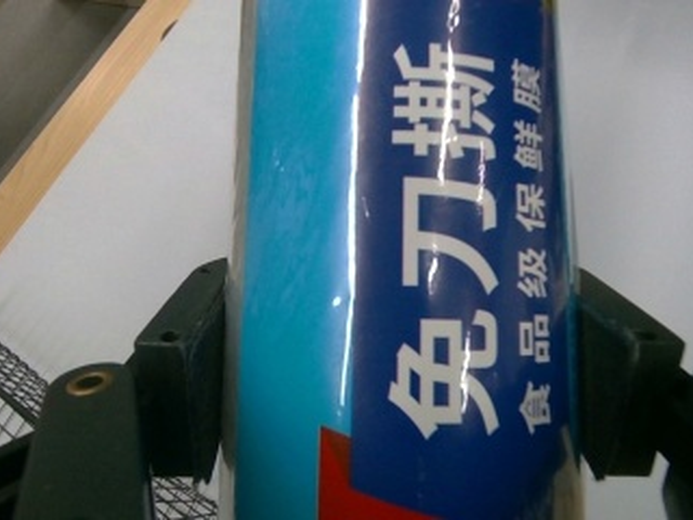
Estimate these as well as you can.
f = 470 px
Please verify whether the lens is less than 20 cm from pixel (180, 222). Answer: No.
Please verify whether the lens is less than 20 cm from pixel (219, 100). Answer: No.
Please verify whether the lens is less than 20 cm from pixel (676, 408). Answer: Yes.
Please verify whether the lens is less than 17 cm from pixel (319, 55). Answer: Yes.
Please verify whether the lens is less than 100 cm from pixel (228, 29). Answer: Yes.
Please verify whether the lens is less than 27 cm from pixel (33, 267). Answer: No.
